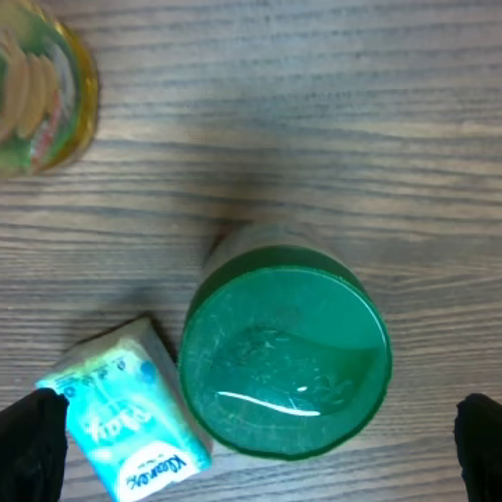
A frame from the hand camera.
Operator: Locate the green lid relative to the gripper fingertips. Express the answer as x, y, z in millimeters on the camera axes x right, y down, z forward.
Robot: (4, -7, 33)
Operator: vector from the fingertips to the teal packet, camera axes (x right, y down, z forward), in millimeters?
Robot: (-57, 53, 107)
